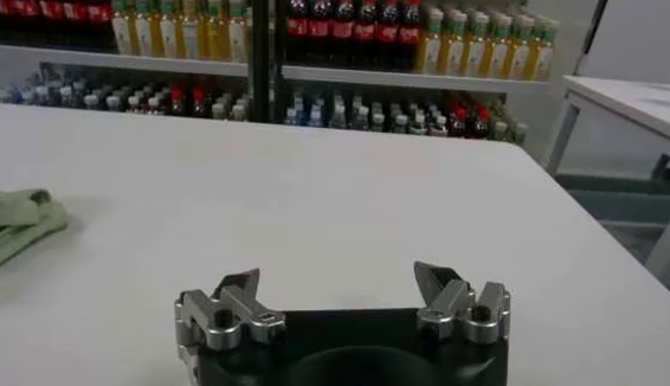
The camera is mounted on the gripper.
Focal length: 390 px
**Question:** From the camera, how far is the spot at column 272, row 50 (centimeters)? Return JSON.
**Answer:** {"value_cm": 113.7}

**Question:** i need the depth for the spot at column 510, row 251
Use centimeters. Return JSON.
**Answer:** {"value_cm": 38.2}

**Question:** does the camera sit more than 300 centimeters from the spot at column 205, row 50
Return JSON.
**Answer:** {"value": false}

